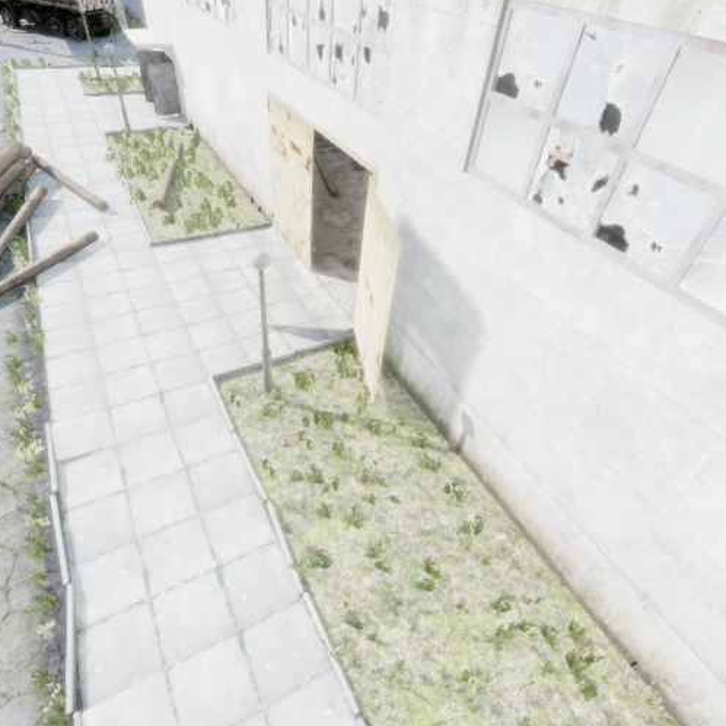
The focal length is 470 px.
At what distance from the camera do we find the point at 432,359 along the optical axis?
9.12 m

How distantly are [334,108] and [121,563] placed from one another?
9.30 m

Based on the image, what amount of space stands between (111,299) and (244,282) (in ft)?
11.0

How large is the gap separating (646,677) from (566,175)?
603 inches

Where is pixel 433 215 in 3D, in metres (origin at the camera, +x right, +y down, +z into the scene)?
(1.18, -2.49, 7.82)

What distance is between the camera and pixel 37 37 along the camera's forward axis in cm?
3122

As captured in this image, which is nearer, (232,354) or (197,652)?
(197,652)

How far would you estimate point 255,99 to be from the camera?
525 inches

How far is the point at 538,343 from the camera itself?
663cm

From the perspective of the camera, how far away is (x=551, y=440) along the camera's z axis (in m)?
6.95

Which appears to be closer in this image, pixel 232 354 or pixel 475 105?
pixel 475 105

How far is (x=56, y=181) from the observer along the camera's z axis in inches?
635

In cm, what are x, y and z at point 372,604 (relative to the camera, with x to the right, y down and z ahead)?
(13, 363, 710)

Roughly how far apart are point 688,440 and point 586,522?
7.27 ft

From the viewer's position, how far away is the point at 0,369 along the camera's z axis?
9.69 meters

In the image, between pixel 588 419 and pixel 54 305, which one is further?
pixel 54 305

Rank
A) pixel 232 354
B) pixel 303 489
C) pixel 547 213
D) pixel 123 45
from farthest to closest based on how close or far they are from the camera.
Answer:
pixel 123 45
pixel 232 354
pixel 303 489
pixel 547 213

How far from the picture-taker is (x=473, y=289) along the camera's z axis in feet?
24.6

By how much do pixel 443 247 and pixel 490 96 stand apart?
2306 mm

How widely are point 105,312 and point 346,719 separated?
9970 millimetres

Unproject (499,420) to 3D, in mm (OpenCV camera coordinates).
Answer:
(2267, 953, 7869)

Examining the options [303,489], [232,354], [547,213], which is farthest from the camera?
[232,354]

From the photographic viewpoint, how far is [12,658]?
20.1ft
